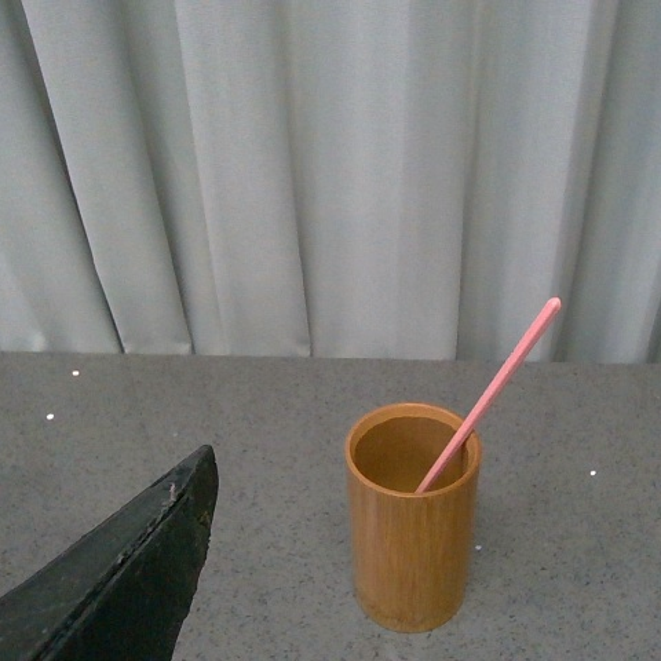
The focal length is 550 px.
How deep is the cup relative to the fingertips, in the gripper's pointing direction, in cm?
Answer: 13.6 centimetres.
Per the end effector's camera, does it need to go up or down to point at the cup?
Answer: Down.
